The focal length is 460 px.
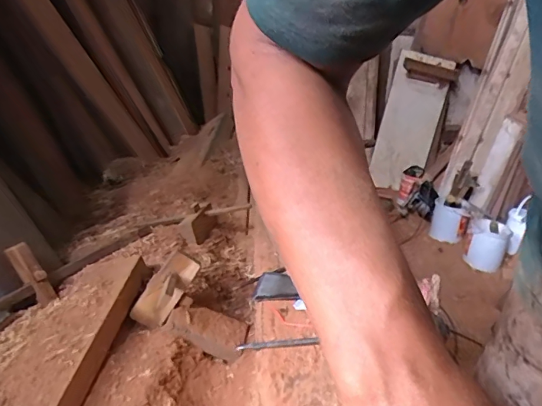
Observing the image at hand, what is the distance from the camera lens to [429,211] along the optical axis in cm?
251.8

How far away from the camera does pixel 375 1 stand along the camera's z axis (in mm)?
245

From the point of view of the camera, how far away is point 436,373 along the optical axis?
0.219 m

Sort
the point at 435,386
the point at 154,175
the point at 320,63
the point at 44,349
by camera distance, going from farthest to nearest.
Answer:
1. the point at 154,175
2. the point at 44,349
3. the point at 320,63
4. the point at 435,386

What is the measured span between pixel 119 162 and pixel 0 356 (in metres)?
1.023

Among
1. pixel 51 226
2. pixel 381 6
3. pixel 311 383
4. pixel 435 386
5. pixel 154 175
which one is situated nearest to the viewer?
pixel 435 386

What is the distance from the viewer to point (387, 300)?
0.236 metres

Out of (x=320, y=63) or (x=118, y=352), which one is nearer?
(x=320, y=63)

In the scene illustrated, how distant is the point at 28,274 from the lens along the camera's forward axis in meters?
0.862

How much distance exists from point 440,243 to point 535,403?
6.624 feet

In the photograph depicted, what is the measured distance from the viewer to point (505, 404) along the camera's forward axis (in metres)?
0.489

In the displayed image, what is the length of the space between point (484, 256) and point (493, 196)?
1.241 feet

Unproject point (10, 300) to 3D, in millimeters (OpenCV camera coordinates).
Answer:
(-448, 168, 835)

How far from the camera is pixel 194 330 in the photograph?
2.550 feet

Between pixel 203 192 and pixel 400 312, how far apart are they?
3.769 feet

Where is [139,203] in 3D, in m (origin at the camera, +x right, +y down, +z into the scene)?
(-0.366, 0.001, 1.333)

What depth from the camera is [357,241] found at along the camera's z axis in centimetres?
25.4

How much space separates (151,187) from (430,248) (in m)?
1.543

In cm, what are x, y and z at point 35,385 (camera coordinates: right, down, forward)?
(-30.0, 23.4, 61.6)

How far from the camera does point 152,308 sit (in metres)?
0.802

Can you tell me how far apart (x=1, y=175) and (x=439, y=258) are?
1.968 m

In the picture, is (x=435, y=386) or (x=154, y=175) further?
(x=154, y=175)

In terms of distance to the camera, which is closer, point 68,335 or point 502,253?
point 68,335
